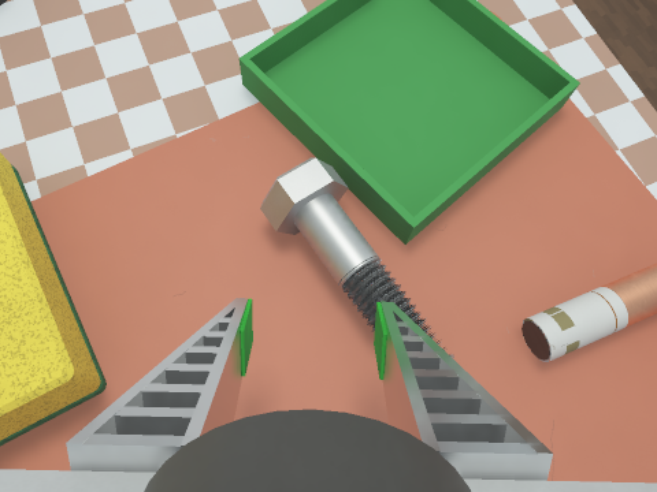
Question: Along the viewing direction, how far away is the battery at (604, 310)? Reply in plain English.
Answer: Estimated at 8.3 inches.

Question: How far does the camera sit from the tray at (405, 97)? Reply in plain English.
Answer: About 10.3 inches from the camera.

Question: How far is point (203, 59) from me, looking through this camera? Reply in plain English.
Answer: It's 10.6 inches away.

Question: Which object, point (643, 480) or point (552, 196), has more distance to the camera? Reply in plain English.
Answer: Point (552, 196).

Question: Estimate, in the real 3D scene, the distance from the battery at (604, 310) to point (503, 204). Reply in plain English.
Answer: Close to 2.5 inches.

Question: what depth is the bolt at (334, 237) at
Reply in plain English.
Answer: Roughly 8.3 inches.

